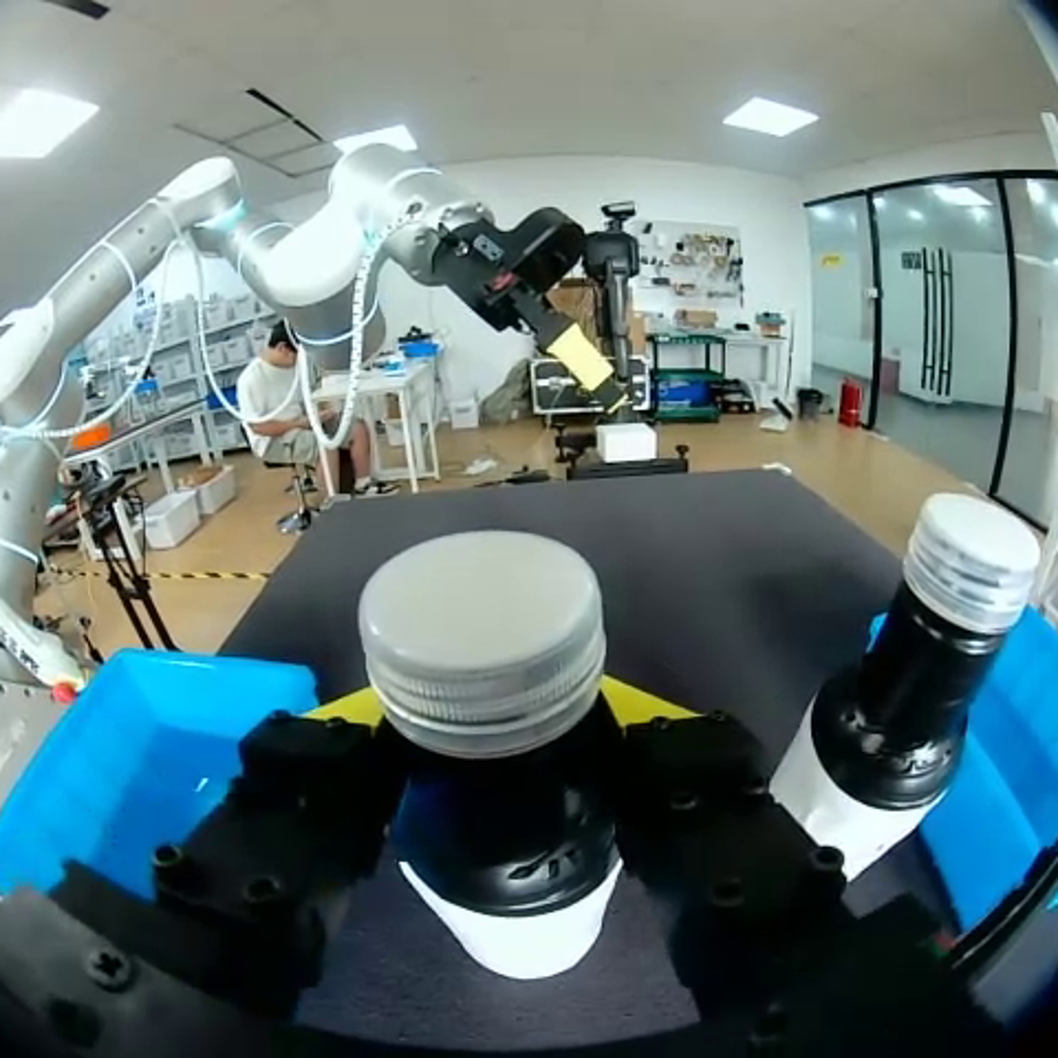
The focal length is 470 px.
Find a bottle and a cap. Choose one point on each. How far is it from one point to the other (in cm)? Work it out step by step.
Bottle: pixel (869, 761), depth ≈ 8.9 cm
Cap: pixel (479, 622), depth ≈ 7.4 cm
Difference in the image plane ≈ 11.7 cm
Depth difference = 8.9 - 7.4 = 1.5 cm
Straight-line distance = √(difference in the image plane² + depth difference²) = √(11.7² + 1.5²) = 11.8 cm
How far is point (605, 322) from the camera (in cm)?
230.0
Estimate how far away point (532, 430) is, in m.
3.66
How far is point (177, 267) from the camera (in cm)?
327.3
